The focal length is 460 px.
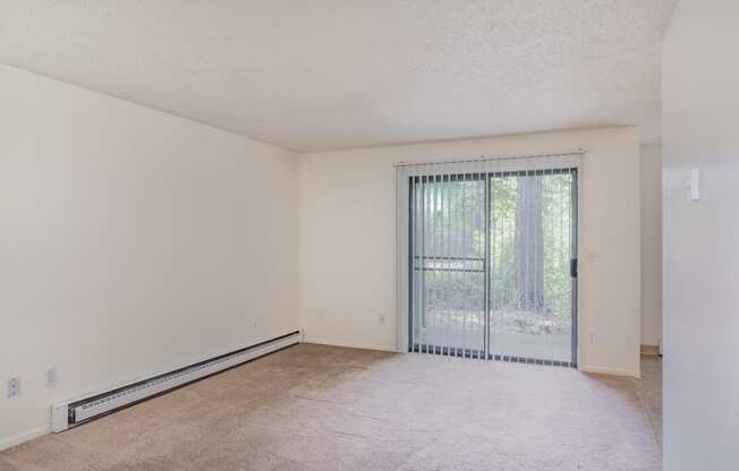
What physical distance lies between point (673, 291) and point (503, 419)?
153cm

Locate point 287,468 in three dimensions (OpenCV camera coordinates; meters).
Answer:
(-0.45, 1.28, 2.51)

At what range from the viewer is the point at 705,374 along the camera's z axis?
1.60 m

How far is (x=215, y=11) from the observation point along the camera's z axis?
2.10 metres

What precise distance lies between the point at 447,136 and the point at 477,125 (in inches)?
20.5

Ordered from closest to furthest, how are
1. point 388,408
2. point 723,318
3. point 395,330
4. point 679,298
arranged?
point 723,318, point 679,298, point 388,408, point 395,330

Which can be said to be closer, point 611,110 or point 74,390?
point 74,390

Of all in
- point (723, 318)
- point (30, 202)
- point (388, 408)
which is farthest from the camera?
point (388, 408)

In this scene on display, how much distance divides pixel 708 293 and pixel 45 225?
3.54 m

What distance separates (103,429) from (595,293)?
4.17m

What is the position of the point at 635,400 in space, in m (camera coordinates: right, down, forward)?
(2.07, 1.28, 3.55)

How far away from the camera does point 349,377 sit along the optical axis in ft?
13.6

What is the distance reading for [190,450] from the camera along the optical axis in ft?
8.89

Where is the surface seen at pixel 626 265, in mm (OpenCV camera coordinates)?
(2382, 279, 4230)

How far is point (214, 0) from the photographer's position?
2.00 metres

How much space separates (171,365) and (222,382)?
448 mm

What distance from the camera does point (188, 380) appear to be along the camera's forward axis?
3900 millimetres

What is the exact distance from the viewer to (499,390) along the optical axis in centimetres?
380

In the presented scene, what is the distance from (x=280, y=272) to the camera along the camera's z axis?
527 centimetres

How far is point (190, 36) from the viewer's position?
7.72 ft

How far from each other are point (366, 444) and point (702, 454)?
1.75m

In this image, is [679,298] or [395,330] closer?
[679,298]

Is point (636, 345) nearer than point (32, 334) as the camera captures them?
No
